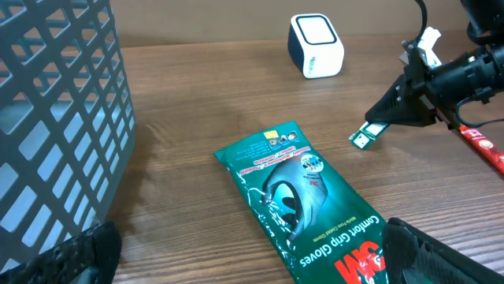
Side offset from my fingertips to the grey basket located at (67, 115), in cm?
It's 14.1cm to the left.
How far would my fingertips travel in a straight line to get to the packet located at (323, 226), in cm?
Estimated at 21.8cm.
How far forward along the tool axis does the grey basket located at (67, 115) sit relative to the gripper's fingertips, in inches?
Close to 4.4in.
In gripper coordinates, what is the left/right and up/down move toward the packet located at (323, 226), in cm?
Go 8.0cm to the right and 13.9cm down.
